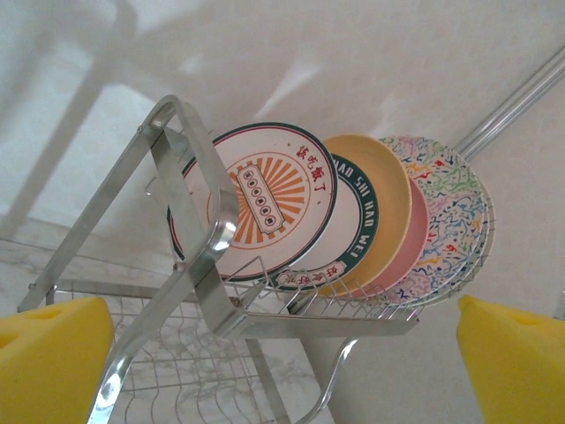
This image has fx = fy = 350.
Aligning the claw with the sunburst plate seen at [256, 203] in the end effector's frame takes 1.2in to the left and 3.7in down.
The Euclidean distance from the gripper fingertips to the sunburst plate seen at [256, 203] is 10.2in.
